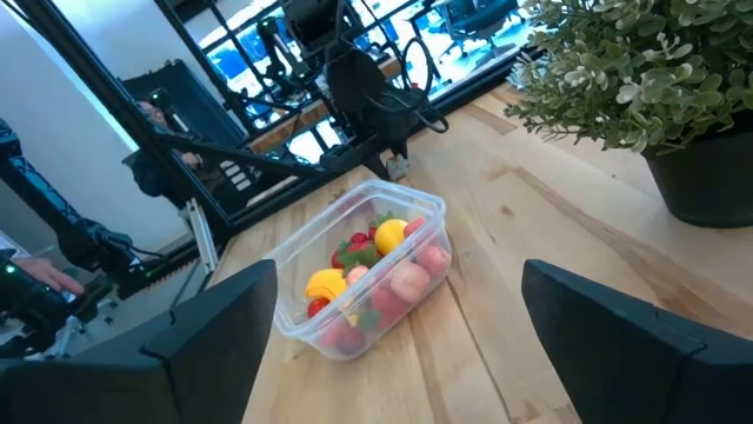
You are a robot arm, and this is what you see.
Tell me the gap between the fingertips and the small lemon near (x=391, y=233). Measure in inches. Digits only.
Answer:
10.6
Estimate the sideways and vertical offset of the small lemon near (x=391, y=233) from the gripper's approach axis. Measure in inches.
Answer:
right: 0.2 and down: 3.8
